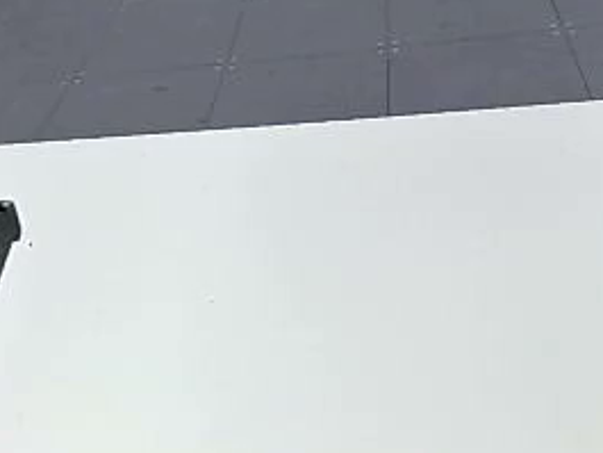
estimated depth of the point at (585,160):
0.41 metres.
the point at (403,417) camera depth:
0.31 metres.
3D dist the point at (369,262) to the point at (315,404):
0.09 metres.
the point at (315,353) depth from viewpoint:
0.35 metres.
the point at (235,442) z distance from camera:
0.32 metres.
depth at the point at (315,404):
0.33 metres.
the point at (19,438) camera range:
0.35 metres.
